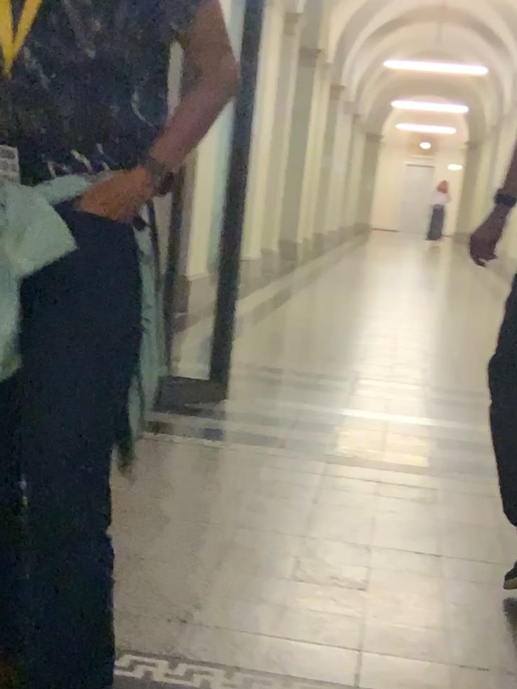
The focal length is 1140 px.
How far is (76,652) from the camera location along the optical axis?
1.69 metres

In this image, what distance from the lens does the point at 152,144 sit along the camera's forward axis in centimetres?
178

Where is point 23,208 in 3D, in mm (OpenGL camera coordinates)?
(-331, 191, -1621)

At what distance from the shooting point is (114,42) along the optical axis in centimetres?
170

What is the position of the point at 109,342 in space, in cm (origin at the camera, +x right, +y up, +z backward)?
(-22, 0, -170)

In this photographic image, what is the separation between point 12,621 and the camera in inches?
79.5

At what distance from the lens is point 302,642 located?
2.49m

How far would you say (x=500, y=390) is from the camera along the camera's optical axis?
2.91 m

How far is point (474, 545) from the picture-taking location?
335cm

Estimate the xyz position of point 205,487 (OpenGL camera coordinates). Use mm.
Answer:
(-172, -468, -3705)

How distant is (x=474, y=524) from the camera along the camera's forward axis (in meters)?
3.58

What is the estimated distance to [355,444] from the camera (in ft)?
14.9
